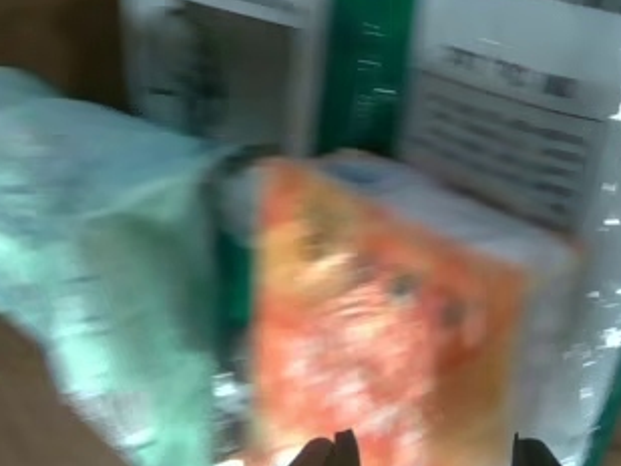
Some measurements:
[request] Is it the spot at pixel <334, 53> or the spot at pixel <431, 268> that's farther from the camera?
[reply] spot at pixel <334, 53>
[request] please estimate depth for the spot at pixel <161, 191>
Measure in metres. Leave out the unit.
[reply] 0.132
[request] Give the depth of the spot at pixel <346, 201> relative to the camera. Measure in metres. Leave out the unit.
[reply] 0.101
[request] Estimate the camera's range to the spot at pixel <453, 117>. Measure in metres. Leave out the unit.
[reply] 0.110
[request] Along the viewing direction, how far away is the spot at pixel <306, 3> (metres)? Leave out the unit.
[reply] 0.124
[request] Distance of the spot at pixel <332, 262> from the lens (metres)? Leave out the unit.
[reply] 0.104
